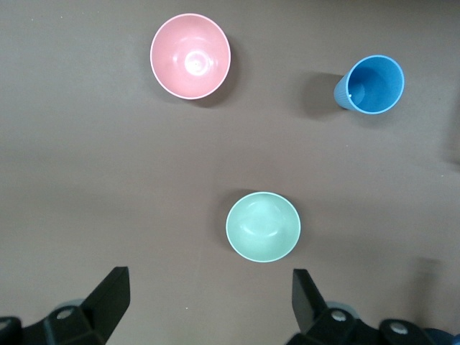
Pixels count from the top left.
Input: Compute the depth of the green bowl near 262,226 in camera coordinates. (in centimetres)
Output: approx. 55.5 centimetres
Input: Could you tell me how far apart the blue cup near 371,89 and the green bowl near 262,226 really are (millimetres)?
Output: approx. 318 millimetres
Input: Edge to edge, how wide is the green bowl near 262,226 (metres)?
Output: approx. 0.137 metres
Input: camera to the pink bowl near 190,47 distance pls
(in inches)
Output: approx. 19.6 inches
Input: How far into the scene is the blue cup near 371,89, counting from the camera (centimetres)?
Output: approx. 47.7 centimetres
